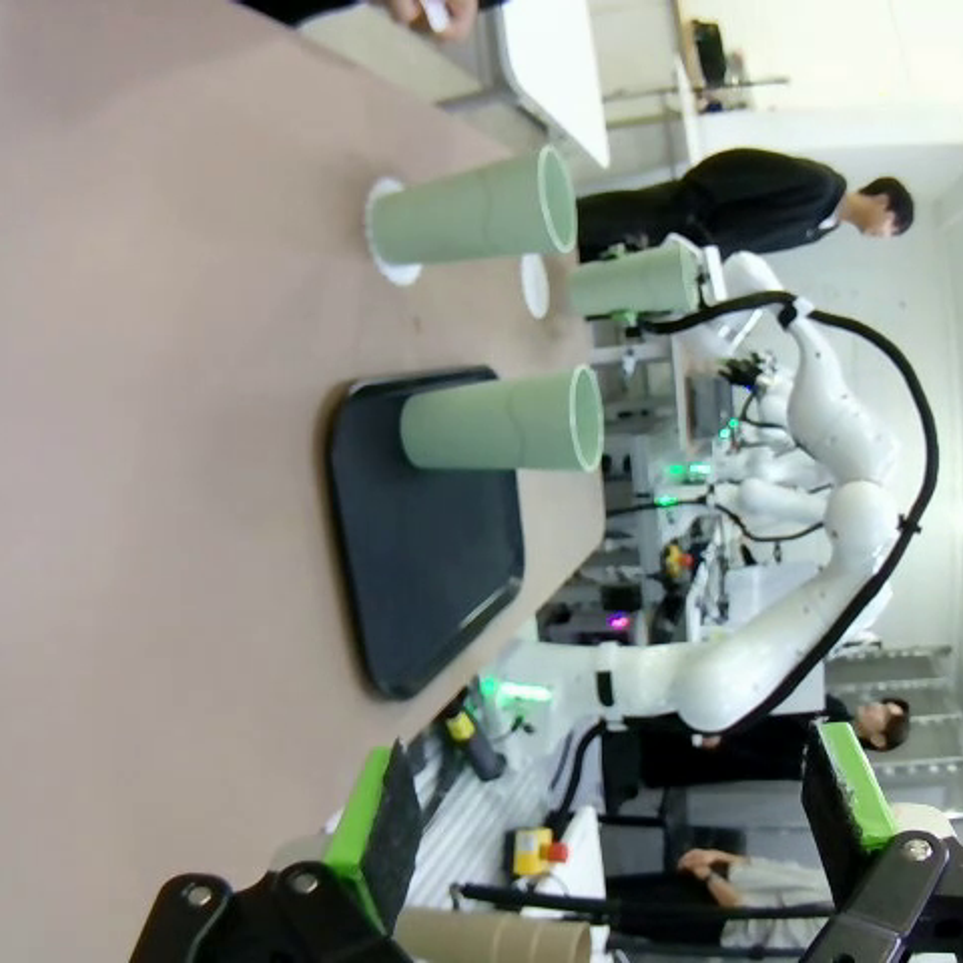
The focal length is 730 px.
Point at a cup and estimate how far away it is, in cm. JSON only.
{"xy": [524, 422], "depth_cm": 57.4}
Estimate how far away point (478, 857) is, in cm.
102.4
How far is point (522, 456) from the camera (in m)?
0.587
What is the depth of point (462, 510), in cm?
72.8
